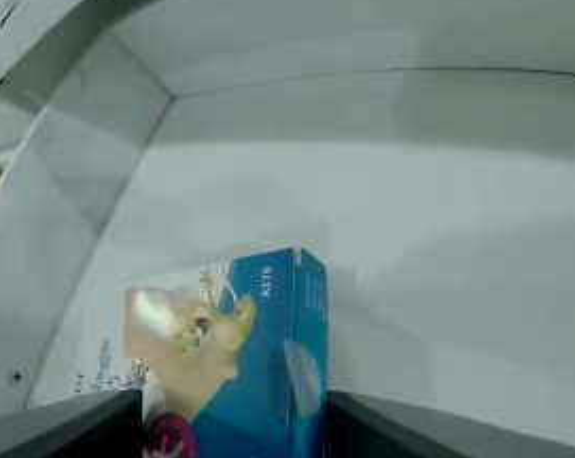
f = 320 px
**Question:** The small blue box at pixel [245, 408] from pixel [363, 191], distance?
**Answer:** 4.2 inches

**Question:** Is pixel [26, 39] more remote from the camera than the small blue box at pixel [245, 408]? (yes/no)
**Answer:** yes

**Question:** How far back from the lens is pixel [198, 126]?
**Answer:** 8.7 inches

